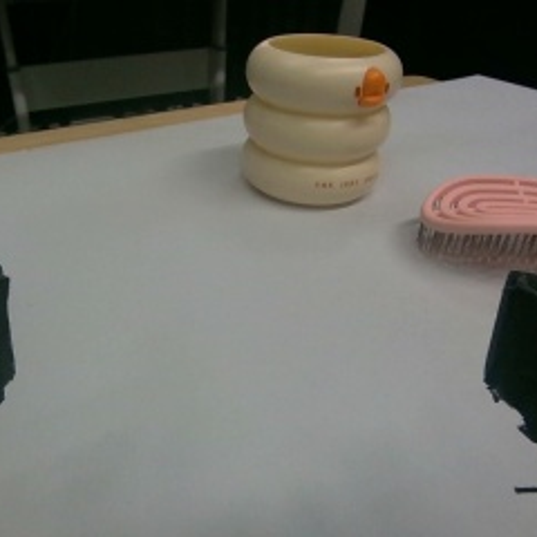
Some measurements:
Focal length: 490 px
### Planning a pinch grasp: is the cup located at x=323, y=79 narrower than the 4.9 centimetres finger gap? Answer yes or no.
No.

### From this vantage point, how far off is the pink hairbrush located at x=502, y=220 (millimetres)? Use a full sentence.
The depth of the pink hairbrush located at x=502, y=220 is 271 millimetres.

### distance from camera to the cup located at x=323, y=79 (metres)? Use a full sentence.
From the lens, the cup located at x=323, y=79 is about 0.293 metres away.

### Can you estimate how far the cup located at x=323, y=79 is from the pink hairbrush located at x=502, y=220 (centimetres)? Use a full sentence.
A string stretched from the pink hairbrush located at x=502, y=220 to the cup located at x=323, y=79 would measure 13.1 centimetres.

